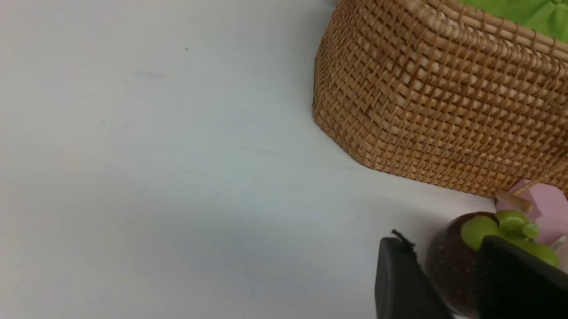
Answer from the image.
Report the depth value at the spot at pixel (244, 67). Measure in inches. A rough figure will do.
14 in from the camera.
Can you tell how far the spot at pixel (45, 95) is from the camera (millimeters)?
It's about 258 mm away.
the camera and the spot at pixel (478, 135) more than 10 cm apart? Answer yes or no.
Yes.
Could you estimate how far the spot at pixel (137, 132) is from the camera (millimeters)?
I'd say 264 mm.
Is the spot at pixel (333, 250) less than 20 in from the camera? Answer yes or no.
Yes.
